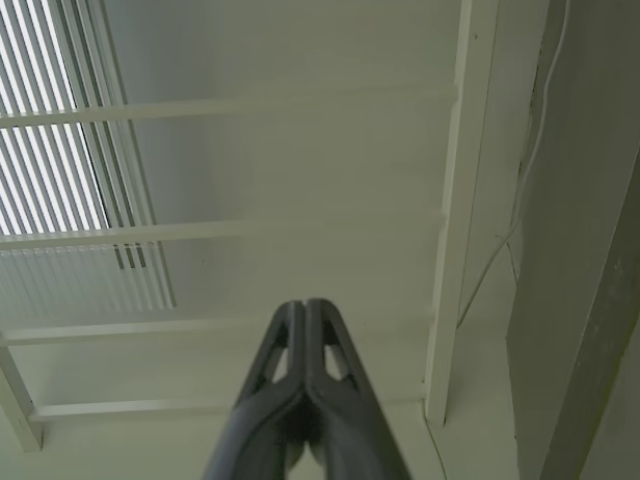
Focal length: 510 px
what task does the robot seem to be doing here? No clear task is visible, the closed gripper is just pointed at a pale surface with white bars and isn't holding anything.
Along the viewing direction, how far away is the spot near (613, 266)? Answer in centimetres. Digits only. 71.5
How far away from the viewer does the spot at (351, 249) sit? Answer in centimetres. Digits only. 110.3
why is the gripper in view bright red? It isn't red, the gripper is dark grey.
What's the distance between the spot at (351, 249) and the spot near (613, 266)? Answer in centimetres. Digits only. 51.3
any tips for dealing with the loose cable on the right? Keep the gripper clear of it so it doesn't get snagged or pulled.
